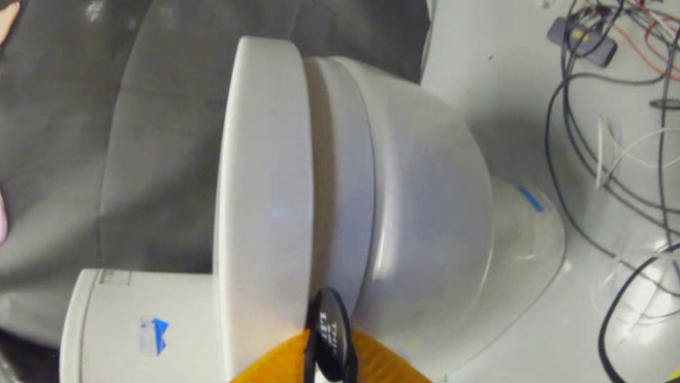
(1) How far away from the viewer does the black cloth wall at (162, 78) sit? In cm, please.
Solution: 52.9
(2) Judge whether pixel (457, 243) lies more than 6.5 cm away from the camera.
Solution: Yes.
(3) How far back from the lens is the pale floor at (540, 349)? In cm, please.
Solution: 33.6
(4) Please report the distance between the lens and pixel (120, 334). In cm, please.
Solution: 33.2
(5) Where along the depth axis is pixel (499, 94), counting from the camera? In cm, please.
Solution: 47.4
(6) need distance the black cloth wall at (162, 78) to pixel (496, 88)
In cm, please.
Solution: 62.8
